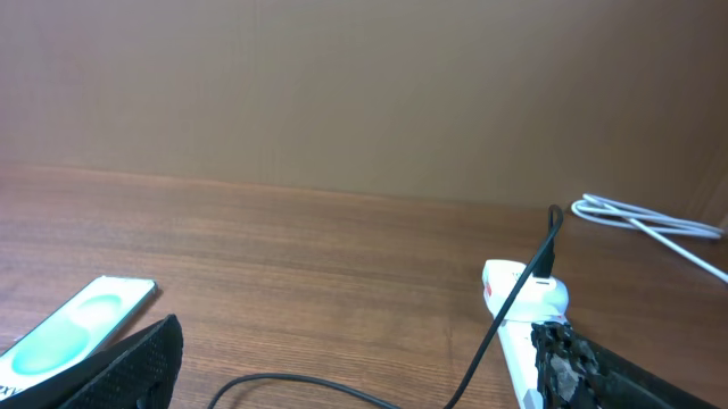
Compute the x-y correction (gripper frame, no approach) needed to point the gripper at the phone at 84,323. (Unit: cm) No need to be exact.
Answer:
25 cm left, 17 cm down
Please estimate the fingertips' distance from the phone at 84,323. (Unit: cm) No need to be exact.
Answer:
35 cm
